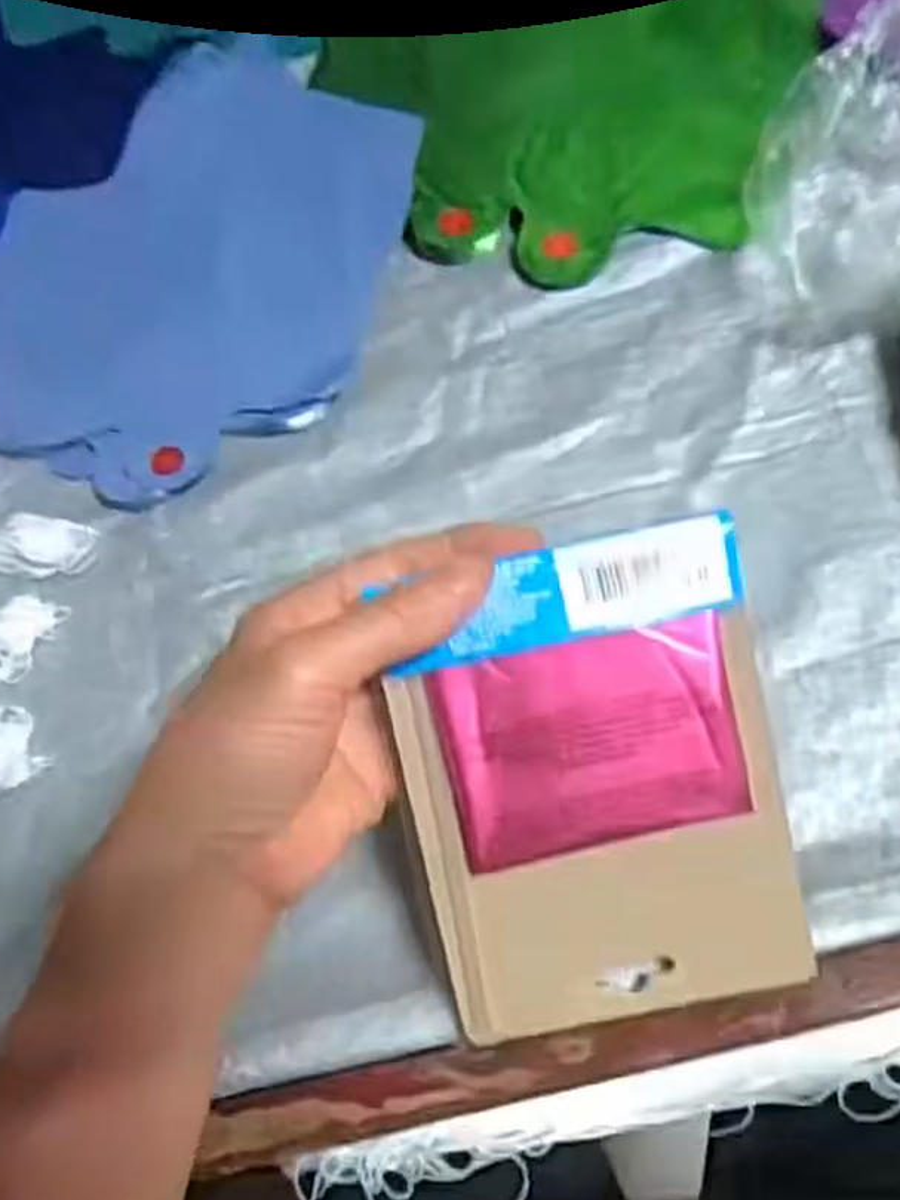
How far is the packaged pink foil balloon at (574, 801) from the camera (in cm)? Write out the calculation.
Edges: (550, 644), (624, 1020)
Physical size ≈ 12.0 cm
Size in pixels = √((624 − 550)² + (1020 − 644)²) = 383 px
Focal length ≈ 1060 px
Depth = focal length × physical size ÷ size in pixels = 1060 × 12.0 ÷ 383 = 33.2 cm
